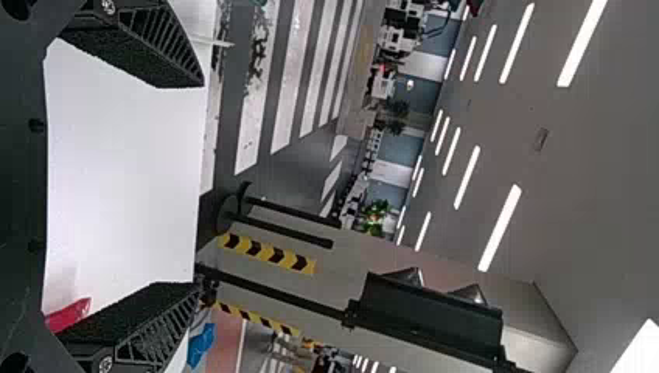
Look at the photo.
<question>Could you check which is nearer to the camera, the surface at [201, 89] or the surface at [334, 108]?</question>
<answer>the surface at [201, 89]</answer>
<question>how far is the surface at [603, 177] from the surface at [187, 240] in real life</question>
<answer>about 297 cm</answer>
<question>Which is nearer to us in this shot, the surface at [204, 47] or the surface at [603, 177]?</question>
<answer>the surface at [204, 47]</answer>
